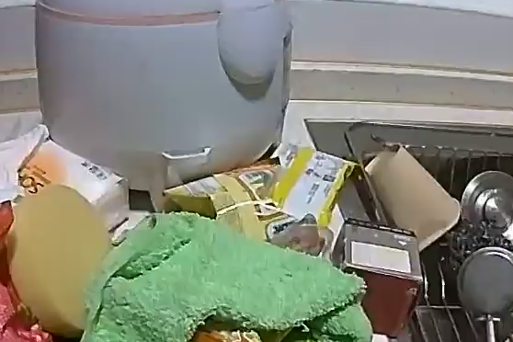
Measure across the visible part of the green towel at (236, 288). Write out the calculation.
True size ≈ 14.8 cm
Endpoints: (92, 288), (363, 288)
Apparent size = 363 - 92 = 271 px
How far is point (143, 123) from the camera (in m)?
0.39
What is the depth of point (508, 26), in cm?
57.7
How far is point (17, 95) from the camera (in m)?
0.58
